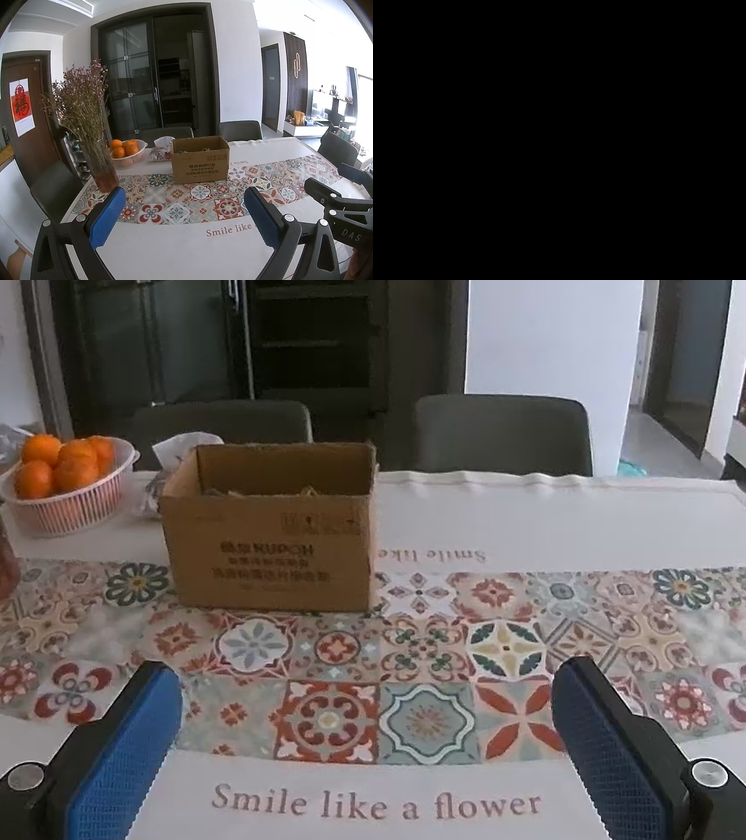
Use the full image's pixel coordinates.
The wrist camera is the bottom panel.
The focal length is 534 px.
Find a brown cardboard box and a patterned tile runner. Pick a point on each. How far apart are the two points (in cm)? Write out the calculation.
Brown cardboard box: at (274, 525), depth ≈ 56.0 cm
Patterned tile runner: at (426, 650), depth ≈ 56.3 cm
Difference in the image plane ≈ 21.1 cm
Depth difference = 56.3 - 56.0 = 0.3 cm
Distance = √(difference in the image plane² + depth difference²) = √(21.1² + 0.3²) = 21.1 cm
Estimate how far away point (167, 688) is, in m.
0.109
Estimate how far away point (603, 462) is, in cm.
181.9
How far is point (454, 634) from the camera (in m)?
0.587
